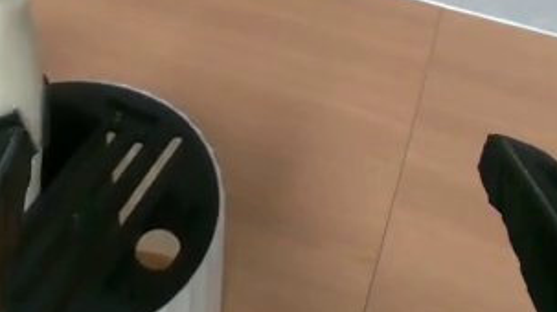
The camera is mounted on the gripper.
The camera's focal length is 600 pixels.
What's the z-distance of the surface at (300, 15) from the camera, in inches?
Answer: It's 24.9 in away.
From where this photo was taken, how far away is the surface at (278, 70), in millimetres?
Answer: It's about 591 mm away.
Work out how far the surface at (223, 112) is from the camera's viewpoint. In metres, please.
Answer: Roughly 0.547 m.
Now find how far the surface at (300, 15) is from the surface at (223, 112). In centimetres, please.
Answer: Estimated: 15.6 cm.
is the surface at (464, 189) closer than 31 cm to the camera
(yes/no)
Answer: No.
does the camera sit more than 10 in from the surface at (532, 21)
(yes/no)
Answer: Yes.
